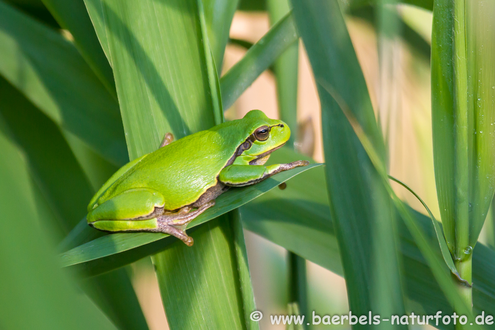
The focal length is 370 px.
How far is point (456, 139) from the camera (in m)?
0.040
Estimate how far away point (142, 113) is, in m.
0.060
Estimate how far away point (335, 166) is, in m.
0.037
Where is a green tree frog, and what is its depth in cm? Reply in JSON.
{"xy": [189, 177], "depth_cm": 6.9}
